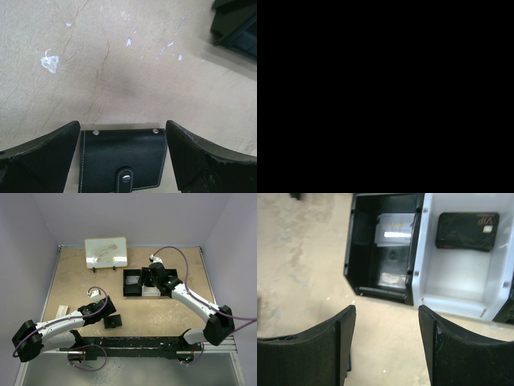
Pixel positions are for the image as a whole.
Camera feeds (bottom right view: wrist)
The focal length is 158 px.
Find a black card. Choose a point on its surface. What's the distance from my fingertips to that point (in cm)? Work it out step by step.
Where the fingertips would meet: pixel (387, 308), depth: about 15.0 cm
Black card: pixel (468, 231), depth: about 25.1 cm
Ahead = object depth - fingertip depth = 25.1 - 15.0 = 10.1 cm
Right of the fingertips: about 13.0 cm
Down from the fingertips: about -11.3 cm
Distance = sqrt(ahead^2 + right^2 + down^2) = sqrt(10.1^2 + 13.0^2 + (-11.3)^2) = 20.0 cm
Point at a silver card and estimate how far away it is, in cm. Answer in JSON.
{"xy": [394, 228], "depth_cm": 31.3}
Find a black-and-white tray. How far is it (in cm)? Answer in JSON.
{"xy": [415, 273], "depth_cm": 22.7}
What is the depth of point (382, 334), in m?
0.335
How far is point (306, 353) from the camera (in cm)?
6.1
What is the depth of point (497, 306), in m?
0.211
